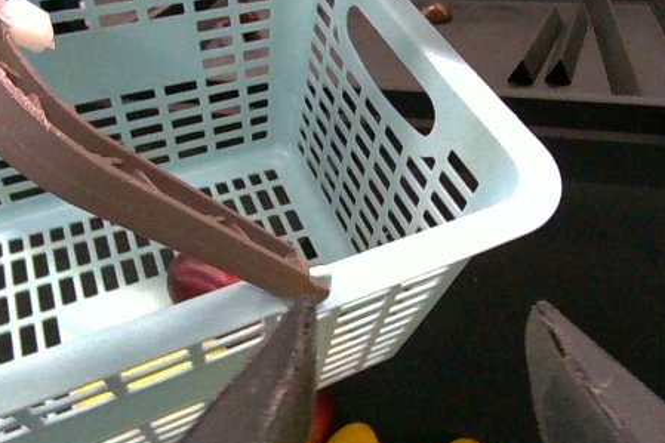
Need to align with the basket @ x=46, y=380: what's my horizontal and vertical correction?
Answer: 9.9 centimeters to the left / 5.9 centimeters down
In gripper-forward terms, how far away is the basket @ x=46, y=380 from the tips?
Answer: 3.9 centimeters
